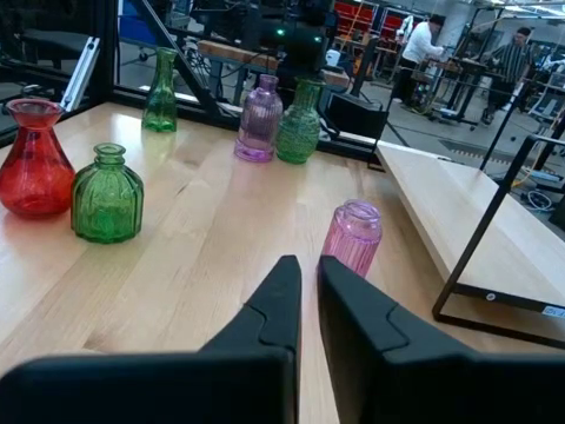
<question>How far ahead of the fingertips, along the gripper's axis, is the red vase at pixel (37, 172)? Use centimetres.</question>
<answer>23.8 centimetres or so.</answer>
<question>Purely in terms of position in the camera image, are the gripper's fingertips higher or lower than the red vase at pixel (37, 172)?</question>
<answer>In the camera image, the gripper's fingertips appear lower than the red vase at pixel (37, 172).</answer>
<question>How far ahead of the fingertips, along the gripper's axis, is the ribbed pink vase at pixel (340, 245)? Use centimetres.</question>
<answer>20.9 centimetres or so.</answer>
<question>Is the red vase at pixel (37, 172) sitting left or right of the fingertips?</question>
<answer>Left, judging by the image.</answer>
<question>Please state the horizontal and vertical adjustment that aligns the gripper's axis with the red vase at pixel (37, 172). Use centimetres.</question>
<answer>Move the gripper 21.9 centimetres left and 3.1 centimetres down.</answer>
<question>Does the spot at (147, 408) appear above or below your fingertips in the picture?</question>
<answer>In the picture, the spot at (147, 408) is below the fingertips.</answer>
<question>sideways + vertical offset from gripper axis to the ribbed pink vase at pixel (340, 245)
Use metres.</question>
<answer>Go 0.052 metres right and 0.088 metres down.</answer>
